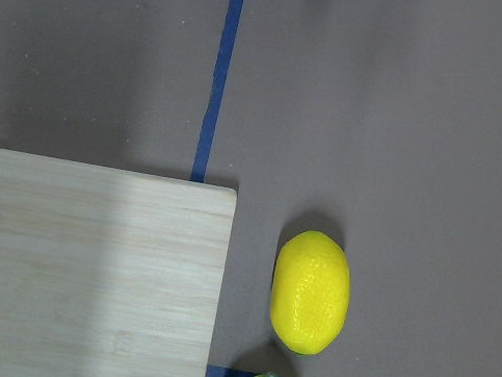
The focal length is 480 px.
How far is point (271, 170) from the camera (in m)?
0.357
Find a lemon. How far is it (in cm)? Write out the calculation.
Pixel: (312, 273)
Endpoints: (303, 353), (318, 231)
Apparent size = sqrt((318 - 303)^2 + (353 - 231)^2) = 123 px
Actual size: about 8.2 cm
Distance from the camera = focal length * actual size / apparent size = 480 * 8.2 / 123 = 32.0 cm
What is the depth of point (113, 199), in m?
0.338
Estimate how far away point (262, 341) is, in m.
0.365
